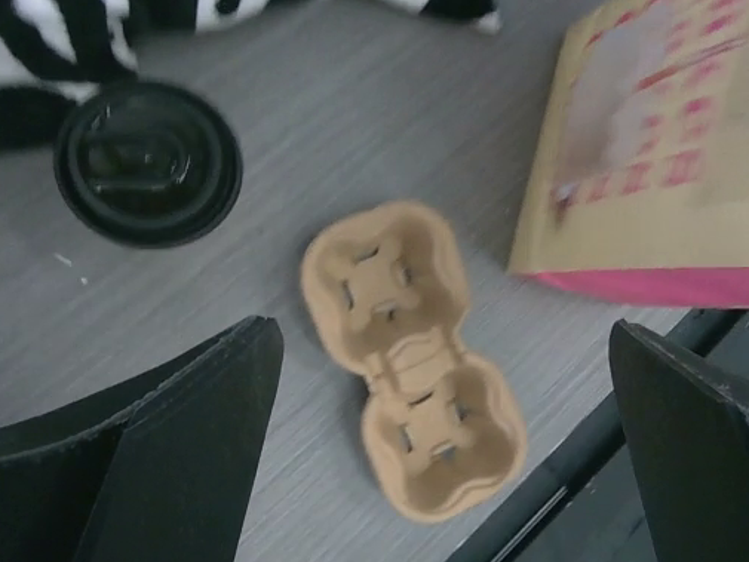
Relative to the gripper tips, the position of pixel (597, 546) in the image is lower.
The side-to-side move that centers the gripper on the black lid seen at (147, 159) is 15 centimeters to the left.
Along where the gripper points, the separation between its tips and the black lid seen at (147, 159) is 14 centimeters.
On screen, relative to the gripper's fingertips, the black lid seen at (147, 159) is higher.
